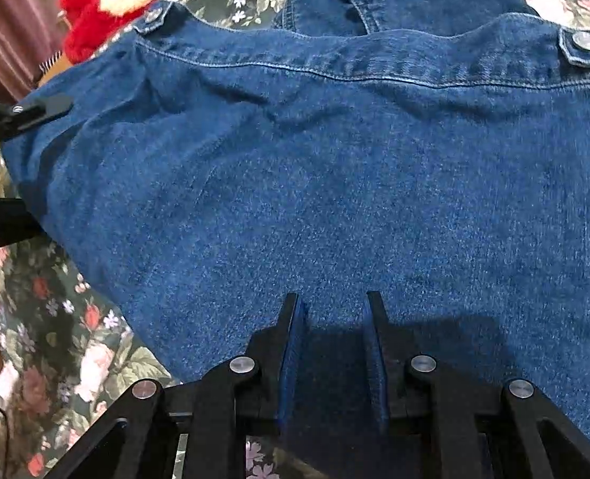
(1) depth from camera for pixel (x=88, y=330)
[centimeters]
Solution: Looks like 20.9 cm.
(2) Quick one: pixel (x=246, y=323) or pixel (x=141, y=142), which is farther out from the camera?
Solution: pixel (x=141, y=142)
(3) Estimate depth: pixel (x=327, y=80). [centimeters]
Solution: 16.2 cm.
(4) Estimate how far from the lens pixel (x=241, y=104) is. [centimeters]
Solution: Maybe 17.5 cm.
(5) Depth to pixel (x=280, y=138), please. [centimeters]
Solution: The camera is 16.1 cm from pixel (x=280, y=138).
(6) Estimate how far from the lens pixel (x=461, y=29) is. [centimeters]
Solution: Depth: 14.1 cm.
